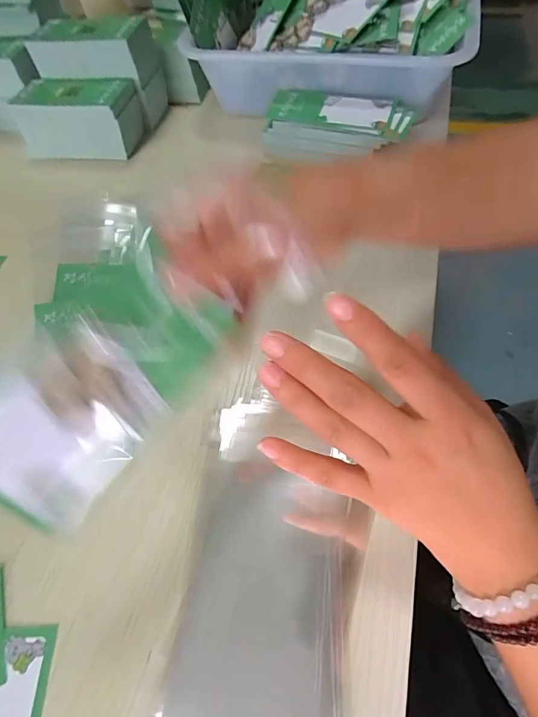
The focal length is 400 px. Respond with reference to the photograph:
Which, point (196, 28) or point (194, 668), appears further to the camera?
point (196, 28)

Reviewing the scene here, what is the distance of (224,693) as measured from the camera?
21.6 centimetres

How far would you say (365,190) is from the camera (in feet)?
0.666

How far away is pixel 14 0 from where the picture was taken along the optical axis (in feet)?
1.660

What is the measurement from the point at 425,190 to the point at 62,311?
27.3cm

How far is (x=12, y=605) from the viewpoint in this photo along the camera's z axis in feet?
0.785

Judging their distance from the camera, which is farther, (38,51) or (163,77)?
(163,77)

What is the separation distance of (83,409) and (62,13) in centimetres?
62.6

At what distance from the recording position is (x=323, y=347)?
32.9 centimetres

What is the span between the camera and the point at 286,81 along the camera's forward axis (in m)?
0.479

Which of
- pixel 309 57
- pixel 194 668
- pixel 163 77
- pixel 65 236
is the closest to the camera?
pixel 194 668

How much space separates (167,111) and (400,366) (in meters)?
0.557

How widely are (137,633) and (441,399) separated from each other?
21.6 cm

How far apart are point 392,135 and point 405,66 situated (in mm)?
70

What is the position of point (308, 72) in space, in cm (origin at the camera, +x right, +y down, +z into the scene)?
(4.4, -31.2, 45.5)

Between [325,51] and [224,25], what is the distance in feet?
0.466

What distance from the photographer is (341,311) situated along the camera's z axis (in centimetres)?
17.2

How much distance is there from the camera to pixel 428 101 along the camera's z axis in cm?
46.5

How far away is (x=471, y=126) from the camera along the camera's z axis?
1.783 m

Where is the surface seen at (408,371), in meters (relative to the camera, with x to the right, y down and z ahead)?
(0.061, 0.006, 0.175)

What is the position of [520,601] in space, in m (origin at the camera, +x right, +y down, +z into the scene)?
(0.113, 0.110, 0.175)

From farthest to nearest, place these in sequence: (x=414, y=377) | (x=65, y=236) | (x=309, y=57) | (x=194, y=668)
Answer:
(x=309, y=57)
(x=65, y=236)
(x=194, y=668)
(x=414, y=377)

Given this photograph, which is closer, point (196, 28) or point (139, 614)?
point (139, 614)
